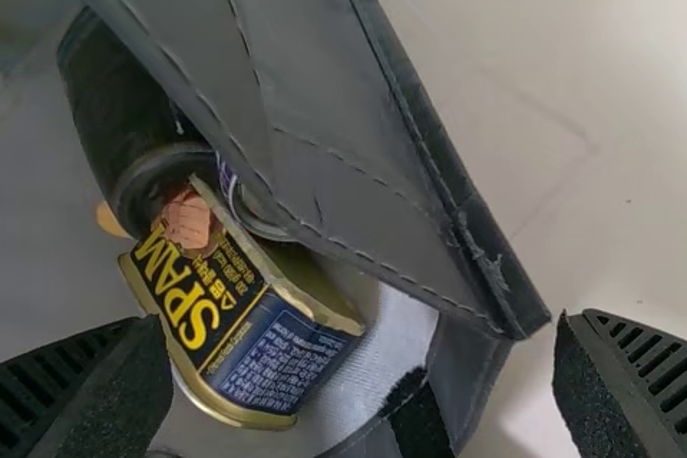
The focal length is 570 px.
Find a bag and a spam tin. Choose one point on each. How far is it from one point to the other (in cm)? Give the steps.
Bag: at (399, 246), depth ~ 10.6 cm
Spam tin: at (260, 328), depth ~ 18.4 cm
Gap across the image ~ 5.0 cm
Depth gap = 18.4 - 10.6 = 7.8 cm
Straight-line distance = sqrt(gap across the image**2 + depth gap**2) = sqrt(5.0**2 + 7.8**2) = 9.3 cm
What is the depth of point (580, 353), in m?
0.103
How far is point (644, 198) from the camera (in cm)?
17.4
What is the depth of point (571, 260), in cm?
18.2
